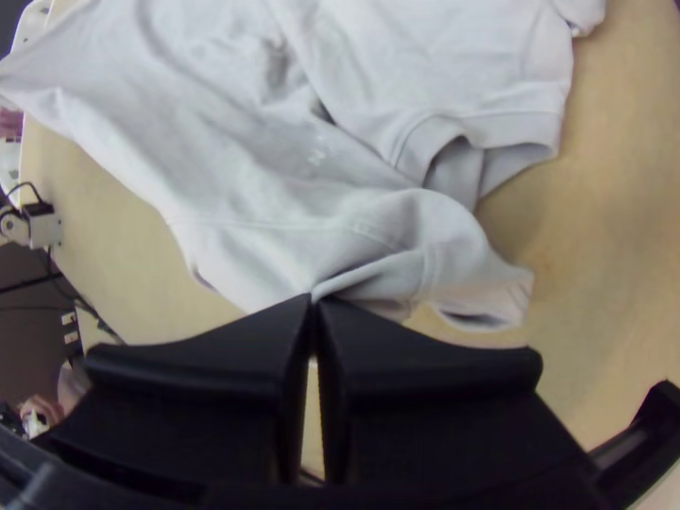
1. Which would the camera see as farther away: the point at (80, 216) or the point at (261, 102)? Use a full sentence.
Of the point at (80, 216) and the point at (261, 102), the more remote from the camera is the point at (80, 216).
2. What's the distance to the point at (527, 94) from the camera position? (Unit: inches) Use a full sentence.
The z-distance from the camera to the point at (527, 94) is 5.9 inches.
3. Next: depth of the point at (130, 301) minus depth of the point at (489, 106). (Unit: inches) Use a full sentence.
Measured from the camera, the point at (130, 301) sits behind the point at (489, 106) by 7.1 inches.
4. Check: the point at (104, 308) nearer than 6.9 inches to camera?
No.
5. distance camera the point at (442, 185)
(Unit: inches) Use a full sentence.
From the viewpoint of this photo, the point at (442, 185) is 7.0 inches away.
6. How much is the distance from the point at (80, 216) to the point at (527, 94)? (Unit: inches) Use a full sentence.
The point at (80, 216) and the point at (527, 94) sit about 20.5 inches from each other.
